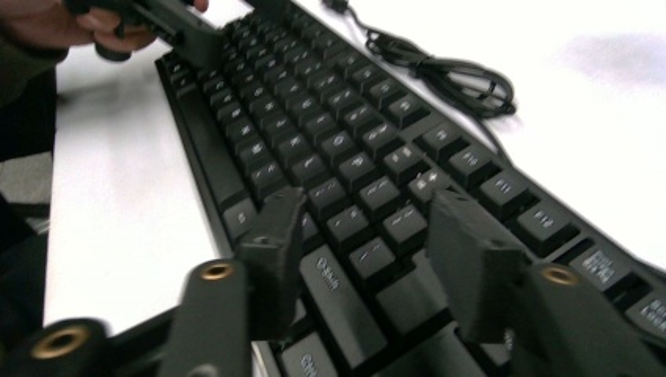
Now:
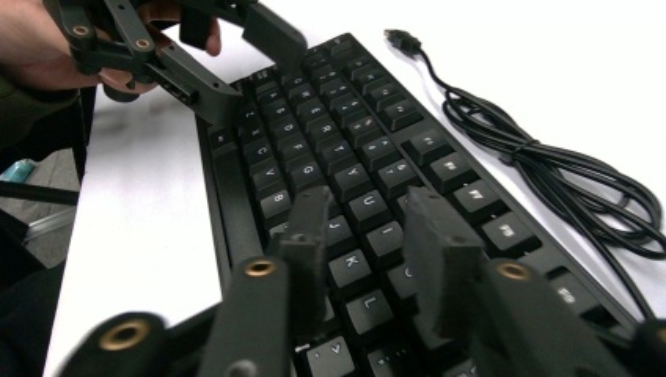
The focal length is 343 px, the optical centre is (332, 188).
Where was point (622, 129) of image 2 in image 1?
[497, 46]
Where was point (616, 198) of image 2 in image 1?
[487, 85]
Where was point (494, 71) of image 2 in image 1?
[406, 18]
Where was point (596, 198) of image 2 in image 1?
[475, 87]
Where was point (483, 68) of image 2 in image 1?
[398, 16]
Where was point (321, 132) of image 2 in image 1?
[268, 67]
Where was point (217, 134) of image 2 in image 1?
[180, 81]
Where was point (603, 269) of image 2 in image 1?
[478, 131]
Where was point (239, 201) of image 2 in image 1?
[205, 123]
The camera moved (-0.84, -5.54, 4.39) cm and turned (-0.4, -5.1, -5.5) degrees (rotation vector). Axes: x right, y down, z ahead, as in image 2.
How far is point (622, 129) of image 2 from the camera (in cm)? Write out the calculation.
Same point in image 1: (497, 46)
Lens distortion: small
Corrected for the turn = (497, 46) rotated by (0.4, 5.1, 5.5) degrees = (551, 55)
Parallax in y = 55 - 129 = -74 px
Pixels from centre = 55 - 188 = -133 px
Depth = (focal length × move down - pixels from centre × move ahead) / parallax = (343 × (-5.54) - (-133) × 4.39) / (-74) = (-1900.22 - (-583.87)) / (-74) = -1316.35 / (-74) = 17.8 cm
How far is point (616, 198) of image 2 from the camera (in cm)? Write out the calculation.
Same point in image 1: (487, 85)
Lens distortion: small
Corrected for the turn = (487, 85) rotated by (0.4, 5.1, 5.5) degrees = (536, 95)
Parallax in y = 95 - 198 = -103 px
Pixels from centre = 95 - 188 = -93 px
Depth = (focal length × move down - pixels from centre × move ahead) / parallax = (343 × (-5.54) - (-93) × 4.39) / (-103) = (-1900.22 - (-408.27)) / (-103) = -1491.95 / (-103) = 14.5 cm
